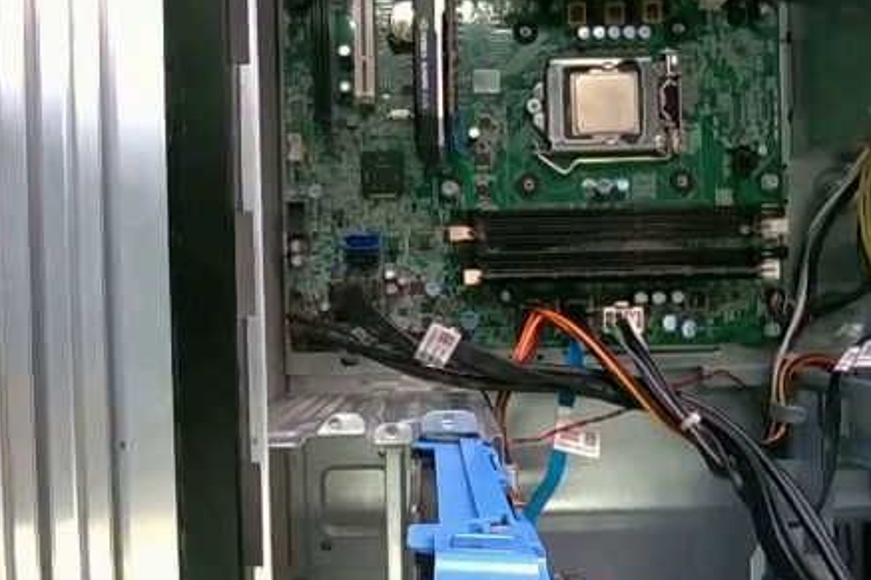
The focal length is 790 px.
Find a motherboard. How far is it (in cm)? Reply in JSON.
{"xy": [531, 100], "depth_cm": 38.3}
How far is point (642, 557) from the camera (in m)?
0.41
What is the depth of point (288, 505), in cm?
39.6
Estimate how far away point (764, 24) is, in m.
0.38
